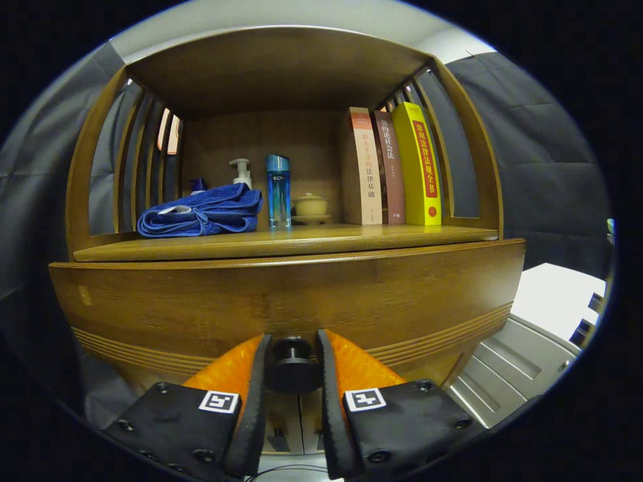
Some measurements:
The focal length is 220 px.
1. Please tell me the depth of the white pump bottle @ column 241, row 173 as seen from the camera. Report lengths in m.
around 0.479 meters
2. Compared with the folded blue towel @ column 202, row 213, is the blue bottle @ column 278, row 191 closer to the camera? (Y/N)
N
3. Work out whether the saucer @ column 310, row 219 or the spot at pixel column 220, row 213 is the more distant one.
the saucer @ column 310, row 219
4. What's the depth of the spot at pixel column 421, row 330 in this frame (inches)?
around 7.0 inches
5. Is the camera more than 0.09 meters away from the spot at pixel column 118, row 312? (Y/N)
Y
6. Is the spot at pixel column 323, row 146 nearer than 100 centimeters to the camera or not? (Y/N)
Y
